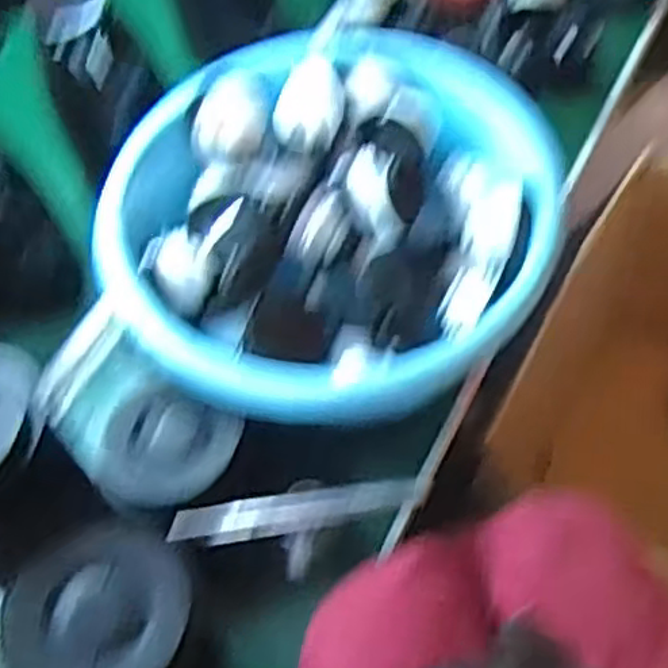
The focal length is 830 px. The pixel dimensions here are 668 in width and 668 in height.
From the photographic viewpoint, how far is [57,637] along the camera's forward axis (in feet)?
1.702

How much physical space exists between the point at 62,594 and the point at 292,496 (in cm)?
18.3

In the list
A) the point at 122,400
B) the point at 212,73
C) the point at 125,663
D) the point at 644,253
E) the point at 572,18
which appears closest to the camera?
the point at 125,663

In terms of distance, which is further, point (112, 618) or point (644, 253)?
point (644, 253)

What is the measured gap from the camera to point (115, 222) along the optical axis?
2.279ft

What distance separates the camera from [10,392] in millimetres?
560

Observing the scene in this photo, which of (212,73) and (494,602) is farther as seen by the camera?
(212,73)

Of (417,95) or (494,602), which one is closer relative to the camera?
(494,602)

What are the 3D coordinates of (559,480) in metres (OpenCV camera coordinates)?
(0.308, 0.201, 1.107)

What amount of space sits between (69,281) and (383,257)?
0.306 metres

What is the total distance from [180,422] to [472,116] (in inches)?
14.20

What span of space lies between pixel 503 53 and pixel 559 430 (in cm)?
49.9

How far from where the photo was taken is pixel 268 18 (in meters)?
0.915

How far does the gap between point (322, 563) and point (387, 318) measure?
21.5 centimetres

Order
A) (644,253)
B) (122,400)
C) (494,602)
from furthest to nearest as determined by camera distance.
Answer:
(644,253) > (122,400) > (494,602)

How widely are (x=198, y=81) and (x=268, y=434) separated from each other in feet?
1.027

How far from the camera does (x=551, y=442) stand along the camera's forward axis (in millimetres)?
1108

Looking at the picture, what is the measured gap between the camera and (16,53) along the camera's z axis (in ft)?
2.837

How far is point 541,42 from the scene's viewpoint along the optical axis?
0.886 m

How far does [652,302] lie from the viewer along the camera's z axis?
1.069 m

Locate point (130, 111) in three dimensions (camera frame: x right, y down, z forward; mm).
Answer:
(-179, -196, 759)

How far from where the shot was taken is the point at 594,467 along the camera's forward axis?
1100 millimetres

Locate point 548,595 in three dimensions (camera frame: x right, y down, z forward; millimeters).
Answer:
(147, 179, 551)
